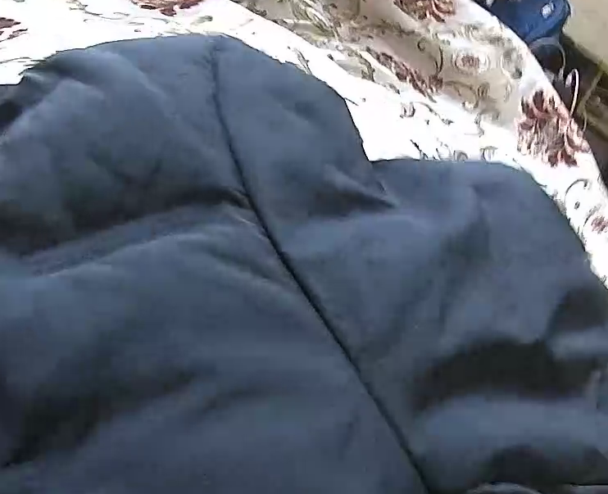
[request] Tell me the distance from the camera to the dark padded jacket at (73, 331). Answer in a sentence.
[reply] Seen from the camera, the dark padded jacket at (73, 331) lies at a depth of 4.4 in.
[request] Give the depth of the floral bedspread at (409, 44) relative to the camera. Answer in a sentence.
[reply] The distance between the camera and the floral bedspread at (409, 44) comes out to 36.1 in.
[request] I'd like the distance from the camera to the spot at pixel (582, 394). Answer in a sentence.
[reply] Seen from the camera, the spot at pixel (582, 394) lies at a depth of 5.2 in.
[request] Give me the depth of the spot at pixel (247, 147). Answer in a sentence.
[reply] From the viewpoint of this photo, the spot at pixel (247, 147) is 6.5 in away.
